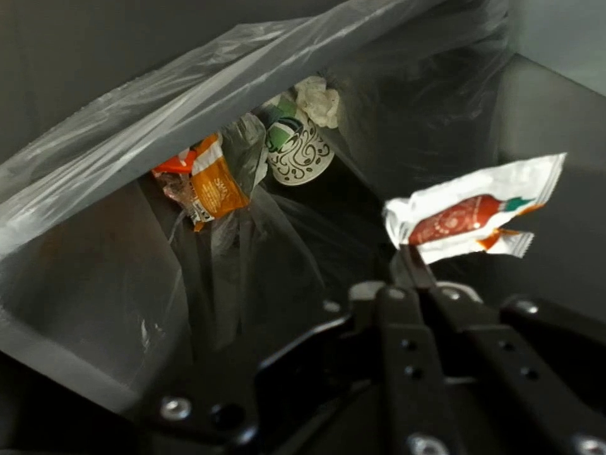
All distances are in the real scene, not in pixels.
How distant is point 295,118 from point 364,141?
0.309 feet

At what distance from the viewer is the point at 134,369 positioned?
1.204ft

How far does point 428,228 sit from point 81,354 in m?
0.262

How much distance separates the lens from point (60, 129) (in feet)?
0.924

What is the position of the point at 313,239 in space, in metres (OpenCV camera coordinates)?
(0.012, 0.014, 0.545)

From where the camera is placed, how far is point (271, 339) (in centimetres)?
10.6

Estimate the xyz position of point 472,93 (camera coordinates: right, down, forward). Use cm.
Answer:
(13.1, -10.3, 35.6)

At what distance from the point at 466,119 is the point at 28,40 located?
393mm

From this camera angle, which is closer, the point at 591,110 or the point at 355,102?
the point at 591,110

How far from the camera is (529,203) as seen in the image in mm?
154

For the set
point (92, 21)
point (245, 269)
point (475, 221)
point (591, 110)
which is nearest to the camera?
point (475, 221)

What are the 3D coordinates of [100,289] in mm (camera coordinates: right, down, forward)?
(-152, 46, 349)

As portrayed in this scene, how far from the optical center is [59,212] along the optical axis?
0.238 m

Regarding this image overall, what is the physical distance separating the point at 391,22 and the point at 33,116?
252 millimetres

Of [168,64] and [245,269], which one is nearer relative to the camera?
[168,64]

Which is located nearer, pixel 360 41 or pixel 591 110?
pixel 360 41

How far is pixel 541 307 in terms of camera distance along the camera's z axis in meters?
0.117

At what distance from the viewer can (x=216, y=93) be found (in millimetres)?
253

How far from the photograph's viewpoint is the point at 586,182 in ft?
1.160

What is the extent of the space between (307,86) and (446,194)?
36.7 centimetres

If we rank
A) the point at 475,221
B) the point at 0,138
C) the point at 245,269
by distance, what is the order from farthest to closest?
the point at 245,269 > the point at 0,138 > the point at 475,221

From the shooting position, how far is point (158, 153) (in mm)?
249

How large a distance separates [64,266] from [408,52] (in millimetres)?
300
